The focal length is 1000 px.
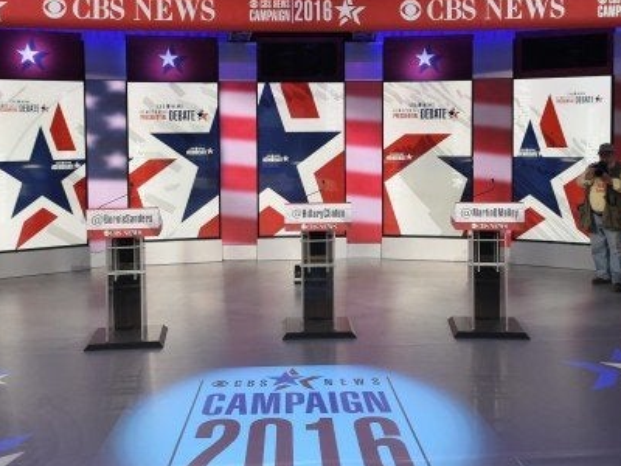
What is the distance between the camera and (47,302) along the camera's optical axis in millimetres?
9454

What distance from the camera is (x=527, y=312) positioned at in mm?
8635

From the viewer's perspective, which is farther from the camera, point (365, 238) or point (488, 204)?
point (365, 238)

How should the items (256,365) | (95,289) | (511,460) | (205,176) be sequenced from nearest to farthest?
(511,460), (256,365), (95,289), (205,176)

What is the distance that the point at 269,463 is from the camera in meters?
4.79

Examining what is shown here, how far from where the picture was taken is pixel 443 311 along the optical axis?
8.74 metres

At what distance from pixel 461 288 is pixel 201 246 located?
3571 mm

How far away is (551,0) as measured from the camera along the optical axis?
939cm

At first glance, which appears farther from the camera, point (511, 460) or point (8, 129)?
point (8, 129)

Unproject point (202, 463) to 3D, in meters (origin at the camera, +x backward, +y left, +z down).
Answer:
(-4.81, 0.52, 1.11)

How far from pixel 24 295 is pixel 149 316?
6.05 ft

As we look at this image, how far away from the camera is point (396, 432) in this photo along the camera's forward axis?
5.25 metres

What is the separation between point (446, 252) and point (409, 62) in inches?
90.6

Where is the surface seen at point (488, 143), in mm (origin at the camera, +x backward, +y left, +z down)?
(-11697, -2073, -1041)

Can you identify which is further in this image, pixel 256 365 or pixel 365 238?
pixel 365 238

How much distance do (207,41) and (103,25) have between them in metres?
2.73

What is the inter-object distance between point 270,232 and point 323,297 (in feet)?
14.6

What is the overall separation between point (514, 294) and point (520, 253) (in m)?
2.26

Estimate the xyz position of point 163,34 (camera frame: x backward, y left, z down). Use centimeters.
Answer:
(-1171, 171, -231)

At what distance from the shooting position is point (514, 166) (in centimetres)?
1159

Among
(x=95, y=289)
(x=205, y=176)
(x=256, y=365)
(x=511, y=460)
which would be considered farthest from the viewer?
(x=205, y=176)

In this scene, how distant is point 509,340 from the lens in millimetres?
7506

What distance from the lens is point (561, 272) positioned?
1103cm
